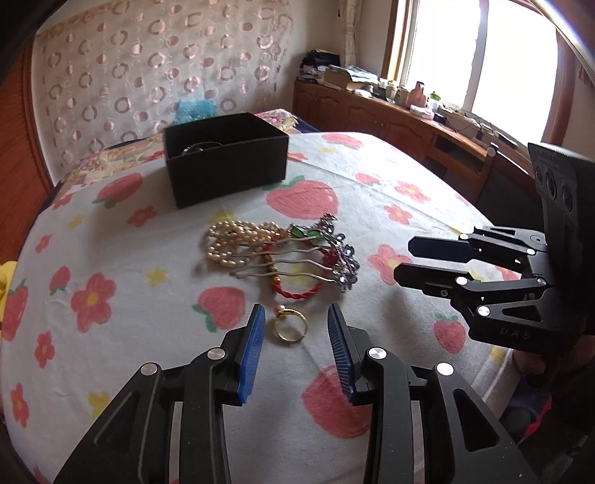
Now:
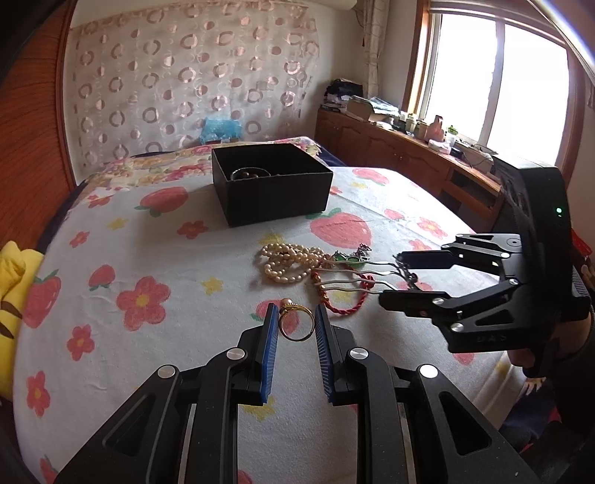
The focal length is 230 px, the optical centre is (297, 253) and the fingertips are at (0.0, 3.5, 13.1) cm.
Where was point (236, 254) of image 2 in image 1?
[183, 238]
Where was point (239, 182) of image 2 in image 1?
[182, 158]
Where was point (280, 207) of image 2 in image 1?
[231, 180]
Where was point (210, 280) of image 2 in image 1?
[154, 271]
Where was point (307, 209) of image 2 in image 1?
[263, 180]
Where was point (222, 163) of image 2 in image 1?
[170, 141]
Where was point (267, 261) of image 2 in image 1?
[213, 242]
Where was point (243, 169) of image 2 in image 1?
[196, 145]
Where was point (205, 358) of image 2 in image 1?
[156, 357]
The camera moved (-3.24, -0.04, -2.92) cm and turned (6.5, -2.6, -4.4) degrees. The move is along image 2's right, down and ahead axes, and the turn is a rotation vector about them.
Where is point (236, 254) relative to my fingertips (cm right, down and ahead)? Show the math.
In image 1: (183, 238)
Lens distortion: too large to triangulate
Depth by eye ≈ 21.8 cm
Right of the camera ≈ -5.9 cm
Down from the camera ≈ 0.2 cm
Offset = (right, down, depth) − fingertips = (-5.9, 0.2, 21.8) − (0.0, 3.5, 13.1) = (-5.9, -3.3, 8.7) cm
Between the fingers? no
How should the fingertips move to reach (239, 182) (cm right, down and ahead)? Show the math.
In image 1: (182, 158)
Lens distortion: too large to triangulate
Depth by eye ≈ 21.5 cm
Right of the camera ≈ -5.7 cm
Down from the camera ≈ -7.0 cm
Offset = (right, down, depth) − fingertips = (-5.7, -7.0, 21.5) − (0.0, 3.5, 13.1) = (-5.7, -10.5, 8.4) cm
Between the fingers? no
